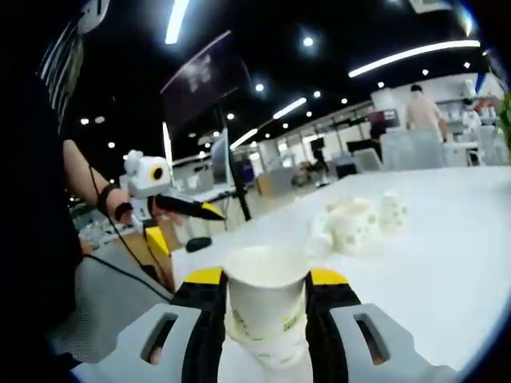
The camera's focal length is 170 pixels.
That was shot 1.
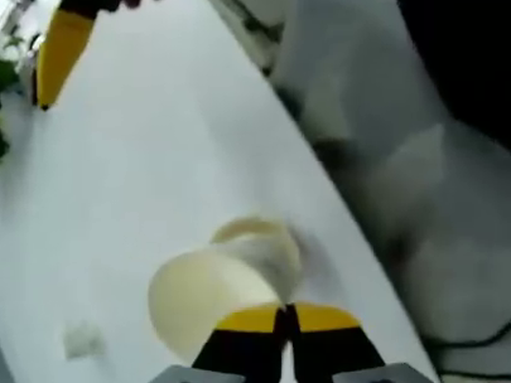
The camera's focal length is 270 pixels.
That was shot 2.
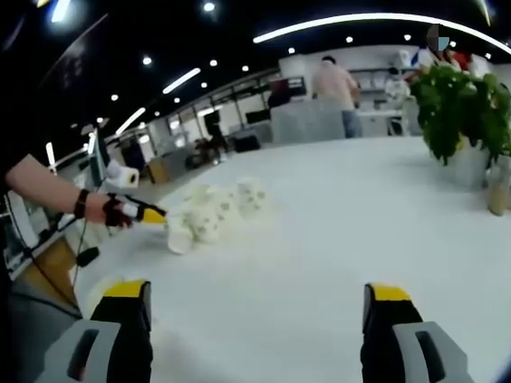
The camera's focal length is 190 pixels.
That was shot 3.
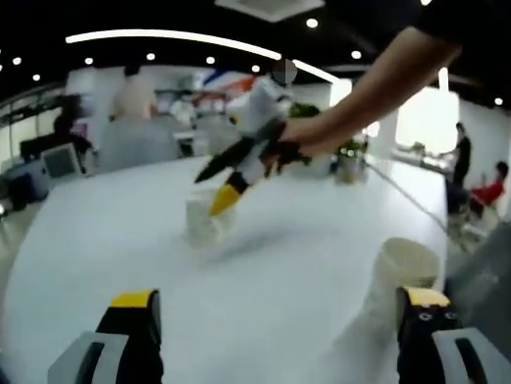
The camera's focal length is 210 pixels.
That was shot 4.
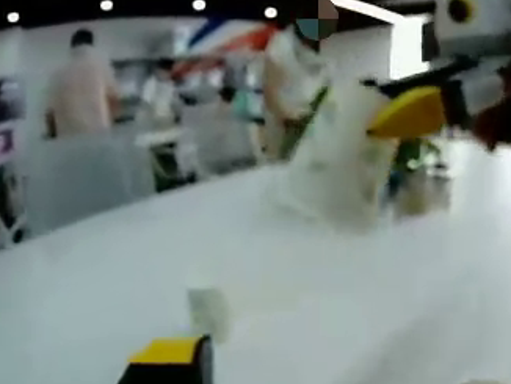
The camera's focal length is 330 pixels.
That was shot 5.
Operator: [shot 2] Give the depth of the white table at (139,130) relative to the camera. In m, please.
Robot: About 0.37 meters.
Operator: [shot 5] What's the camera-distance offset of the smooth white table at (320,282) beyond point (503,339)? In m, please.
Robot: Something like 0.23 meters.
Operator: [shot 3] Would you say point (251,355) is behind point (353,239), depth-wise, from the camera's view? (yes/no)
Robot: no
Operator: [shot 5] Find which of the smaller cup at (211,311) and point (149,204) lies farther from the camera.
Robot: Point (149,204) sits farther back.
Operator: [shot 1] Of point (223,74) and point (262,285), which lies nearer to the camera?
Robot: Point (262,285).
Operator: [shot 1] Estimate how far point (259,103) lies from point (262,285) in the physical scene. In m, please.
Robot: ~4.74 meters
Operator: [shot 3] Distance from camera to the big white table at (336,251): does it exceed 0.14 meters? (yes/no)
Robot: yes
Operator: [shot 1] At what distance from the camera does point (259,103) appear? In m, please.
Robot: Estimated at 4.10 meters.
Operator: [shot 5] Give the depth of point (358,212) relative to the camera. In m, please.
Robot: About 0.19 meters from the camera.
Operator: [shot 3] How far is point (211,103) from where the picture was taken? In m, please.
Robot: 5.28 meters.
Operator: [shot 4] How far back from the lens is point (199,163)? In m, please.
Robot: Roughly 1.03 meters.
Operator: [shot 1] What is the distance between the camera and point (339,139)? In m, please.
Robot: Roughly 5.03 meters.
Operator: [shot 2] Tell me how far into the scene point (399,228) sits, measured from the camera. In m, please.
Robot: About 0.24 meters.
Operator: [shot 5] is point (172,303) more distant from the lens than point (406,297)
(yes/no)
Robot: yes
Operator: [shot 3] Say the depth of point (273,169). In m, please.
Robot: Somewhere near 0.75 meters.
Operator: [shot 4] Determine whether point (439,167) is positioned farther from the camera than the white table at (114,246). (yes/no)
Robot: yes
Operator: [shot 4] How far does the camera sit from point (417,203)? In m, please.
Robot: Maybe 0.60 meters.
